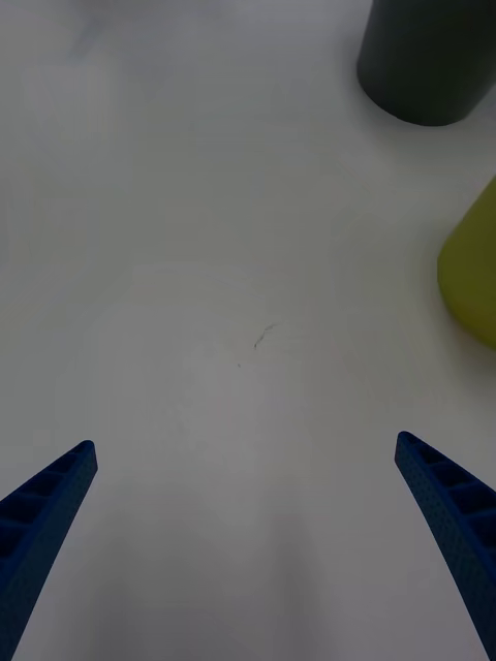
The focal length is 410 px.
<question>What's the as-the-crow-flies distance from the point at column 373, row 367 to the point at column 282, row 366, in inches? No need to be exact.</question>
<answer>About 3 inches.</answer>
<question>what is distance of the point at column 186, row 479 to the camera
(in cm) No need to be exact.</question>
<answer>It's roughly 31 centimeters from the lens.</answer>
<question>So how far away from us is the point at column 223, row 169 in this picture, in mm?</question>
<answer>Looks like 423 millimeters.</answer>
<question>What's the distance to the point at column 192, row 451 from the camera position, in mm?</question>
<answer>316 millimeters.</answer>
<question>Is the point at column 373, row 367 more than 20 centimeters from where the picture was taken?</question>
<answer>Yes</answer>
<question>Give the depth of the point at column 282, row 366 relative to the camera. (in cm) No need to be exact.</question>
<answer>35 centimeters.</answer>
